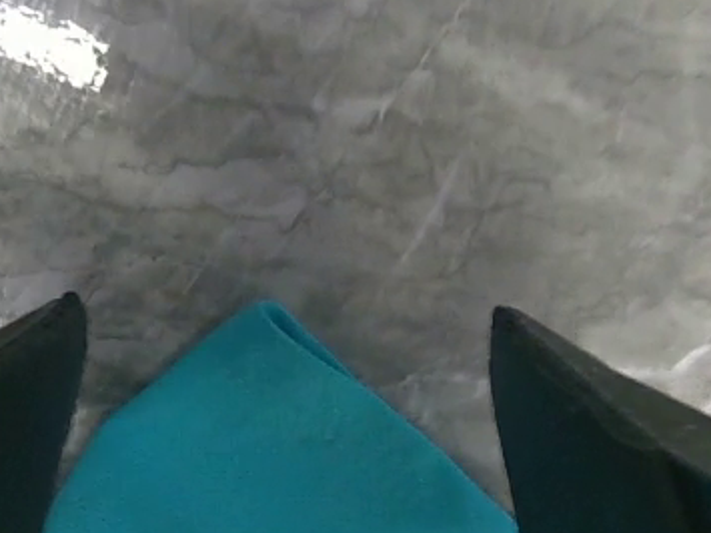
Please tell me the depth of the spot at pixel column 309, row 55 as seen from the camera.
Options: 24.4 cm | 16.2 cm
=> 16.2 cm
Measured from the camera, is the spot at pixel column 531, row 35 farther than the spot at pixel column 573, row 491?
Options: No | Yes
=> Yes
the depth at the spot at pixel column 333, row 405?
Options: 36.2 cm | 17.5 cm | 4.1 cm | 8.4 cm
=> 17.5 cm
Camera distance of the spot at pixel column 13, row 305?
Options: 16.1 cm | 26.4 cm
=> 16.1 cm
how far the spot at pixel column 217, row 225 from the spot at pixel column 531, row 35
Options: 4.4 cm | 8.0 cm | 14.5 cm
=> 8.0 cm
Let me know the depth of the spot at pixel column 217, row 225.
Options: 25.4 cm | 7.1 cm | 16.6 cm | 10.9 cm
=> 16.6 cm
